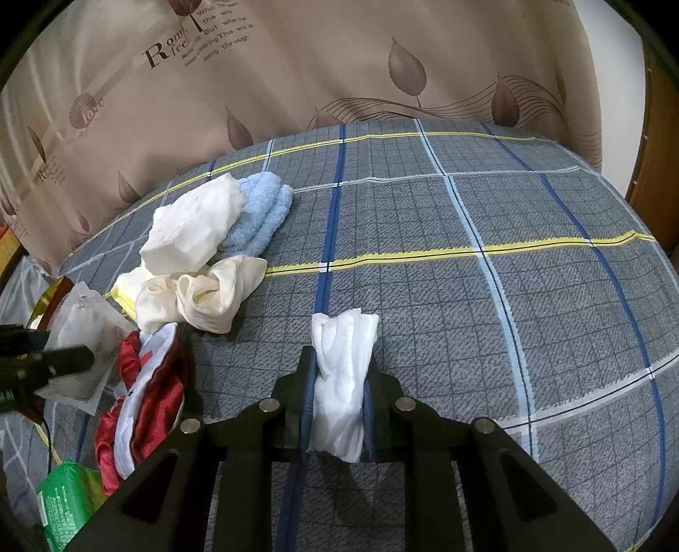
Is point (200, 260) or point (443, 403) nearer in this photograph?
point (443, 403)

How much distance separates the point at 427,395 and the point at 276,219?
0.569ft

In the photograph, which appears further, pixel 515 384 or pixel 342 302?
pixel 342 302

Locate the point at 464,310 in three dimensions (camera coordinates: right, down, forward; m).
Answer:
(0.068, 0.012, 0.128)

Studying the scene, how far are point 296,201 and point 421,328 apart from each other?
6.66 inches

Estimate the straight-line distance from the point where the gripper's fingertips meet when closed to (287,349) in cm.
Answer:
3.0

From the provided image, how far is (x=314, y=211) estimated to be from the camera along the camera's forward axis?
219mm

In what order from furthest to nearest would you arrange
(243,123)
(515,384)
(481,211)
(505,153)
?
1. (243,123)
2. (505,153)
3. (481,211)
4. (515,384)

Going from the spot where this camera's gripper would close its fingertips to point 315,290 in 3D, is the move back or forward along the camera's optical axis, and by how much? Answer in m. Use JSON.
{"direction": "forward", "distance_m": 0.031}

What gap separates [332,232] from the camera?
0.637 feet

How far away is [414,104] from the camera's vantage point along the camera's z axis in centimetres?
29.7

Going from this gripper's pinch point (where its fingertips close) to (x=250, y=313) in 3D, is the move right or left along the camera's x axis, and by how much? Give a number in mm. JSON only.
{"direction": "left", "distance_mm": 57}

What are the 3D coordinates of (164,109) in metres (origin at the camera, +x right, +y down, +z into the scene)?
(-0.284, -0.290, 0.279)

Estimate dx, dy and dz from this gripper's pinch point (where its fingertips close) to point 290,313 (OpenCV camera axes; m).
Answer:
(-0.029, -0.021, 0.024)

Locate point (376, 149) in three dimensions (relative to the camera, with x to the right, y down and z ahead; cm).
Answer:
(4.5, -16.3, 27.4)

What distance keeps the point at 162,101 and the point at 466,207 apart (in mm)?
459

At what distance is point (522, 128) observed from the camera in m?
0.28

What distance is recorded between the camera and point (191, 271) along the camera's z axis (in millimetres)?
140

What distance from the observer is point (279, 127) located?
0.33 metres

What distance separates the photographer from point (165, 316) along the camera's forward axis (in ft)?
0.44

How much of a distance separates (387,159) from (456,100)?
0.18 meters

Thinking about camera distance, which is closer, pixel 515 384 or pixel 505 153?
pixel 515 384

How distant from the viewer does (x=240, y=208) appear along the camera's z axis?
0.540 feet

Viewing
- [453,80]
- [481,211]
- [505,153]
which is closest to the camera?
[481,211]

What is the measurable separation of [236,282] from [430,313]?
11.0cm

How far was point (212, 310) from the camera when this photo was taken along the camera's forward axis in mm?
129

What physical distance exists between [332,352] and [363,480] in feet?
0.19
